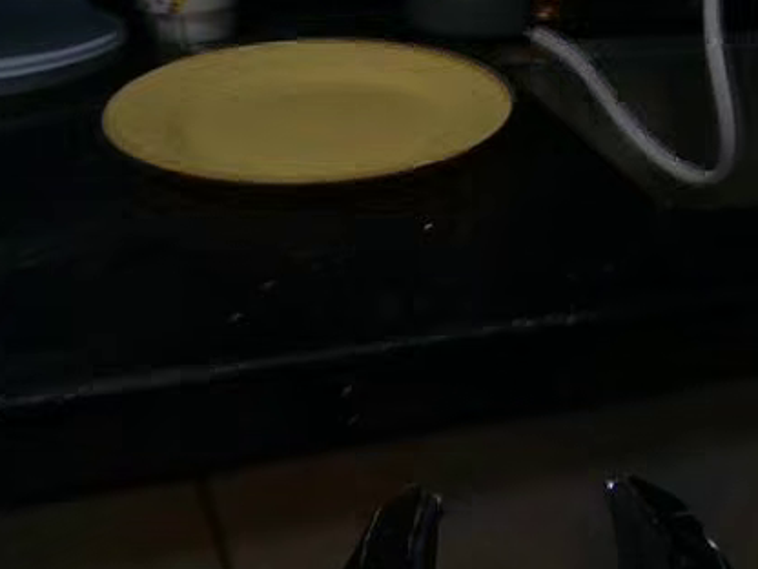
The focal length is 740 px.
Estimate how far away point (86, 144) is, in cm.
37.8
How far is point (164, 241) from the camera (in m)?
0.290
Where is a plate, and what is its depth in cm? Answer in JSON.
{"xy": [303, 110], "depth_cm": 43.2}
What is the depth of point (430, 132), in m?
0.401
